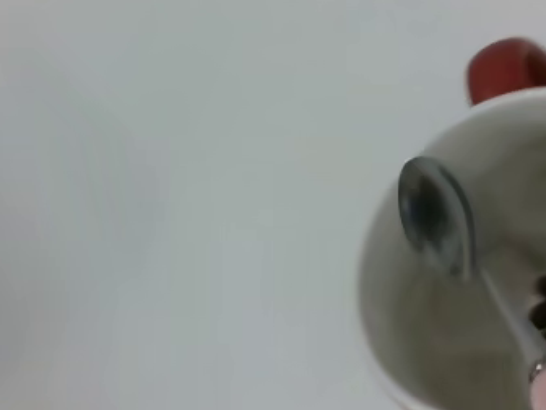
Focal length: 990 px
What's the z-distance of the spot at pixel (69, 251) from the camera in inches? Number only.
Answer: 18.8
what is distance between the spoon at pixel (436, 217) and the spot at pixel (249, 267)
Give it in inches. Number only.
Answer: 6.5
The spot at pixel (147, 113) from the spot at pixel (532, 318), distance in inches? Number only.
Answer: 9.8
Quick one: depth of the spoon at pixel (436, 217) in inches? Number only.
Answer: 9.2
Please report the distance between the lens and the spot at pixel (532, 318). Give it in inches. Number only.
Answer: 11.3
